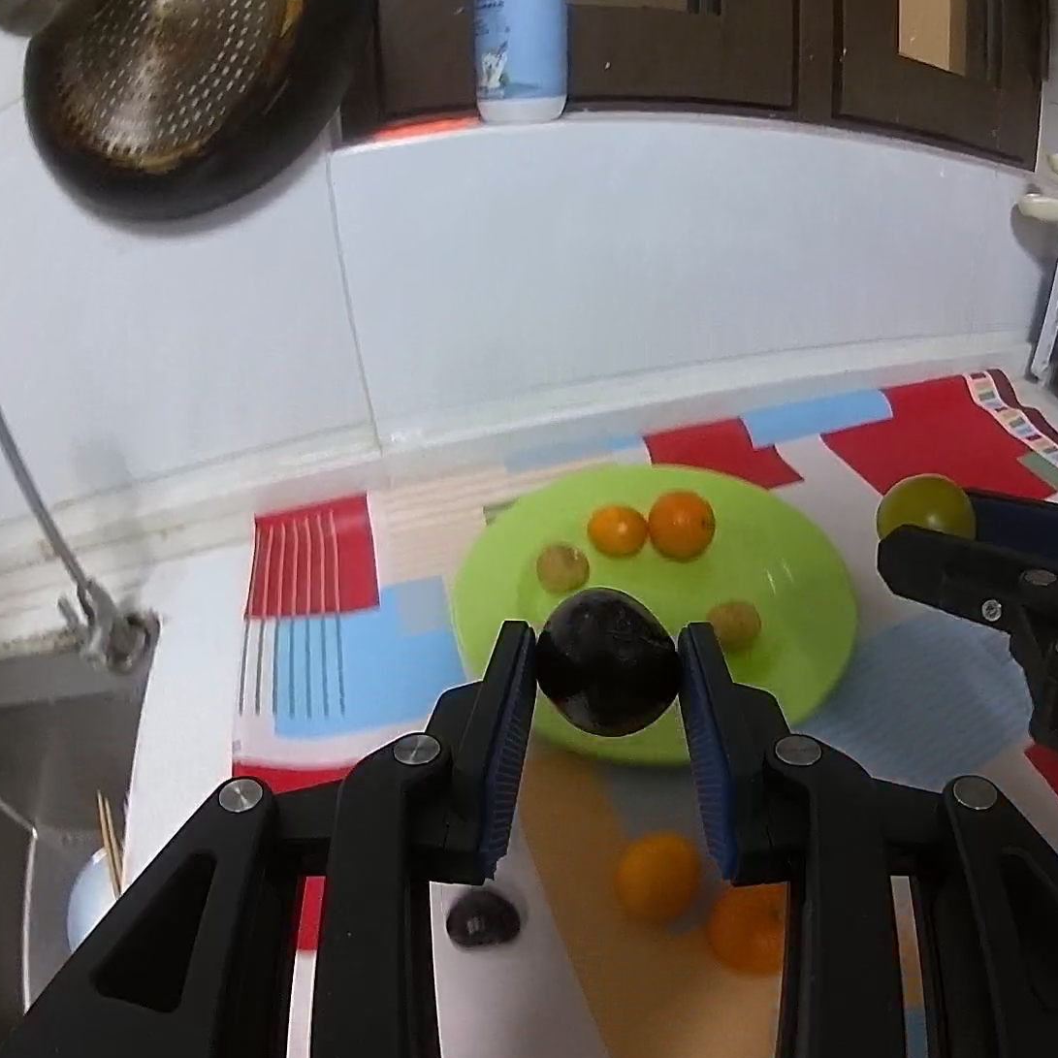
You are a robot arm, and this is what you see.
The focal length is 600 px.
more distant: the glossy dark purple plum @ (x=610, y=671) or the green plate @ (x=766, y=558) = the green plate
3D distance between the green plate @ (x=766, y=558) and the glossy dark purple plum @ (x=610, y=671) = 25.8cm
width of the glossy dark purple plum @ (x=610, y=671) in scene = 2.9cm
